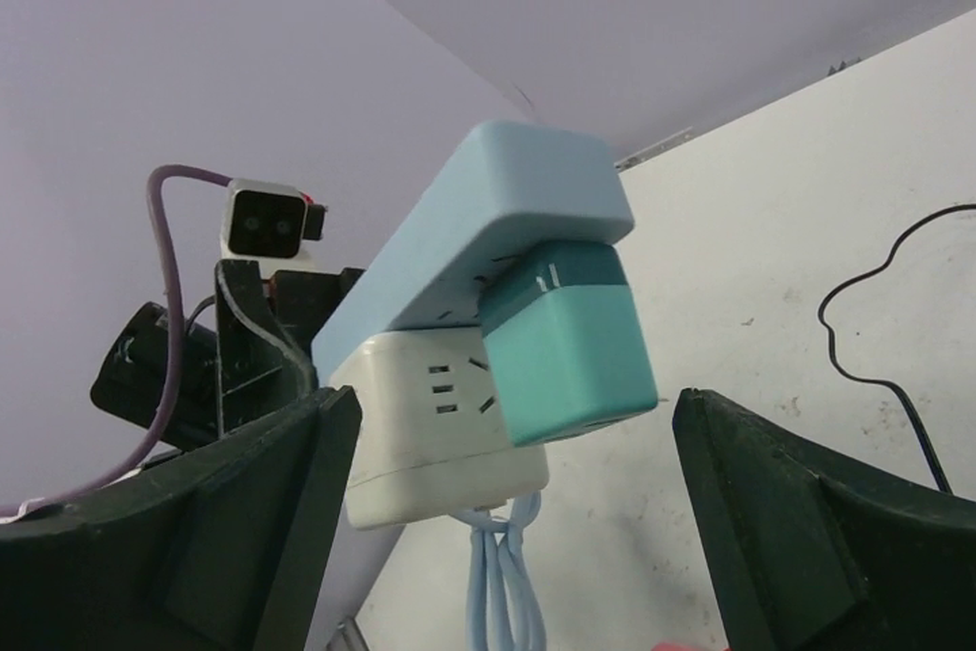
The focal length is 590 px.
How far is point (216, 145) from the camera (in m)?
0.720
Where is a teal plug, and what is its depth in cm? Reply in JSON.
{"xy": [568, 346], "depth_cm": 12.7}
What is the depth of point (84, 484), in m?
0.646
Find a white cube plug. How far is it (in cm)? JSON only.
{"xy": [426, 433], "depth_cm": 17.5}
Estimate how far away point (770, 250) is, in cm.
48.7
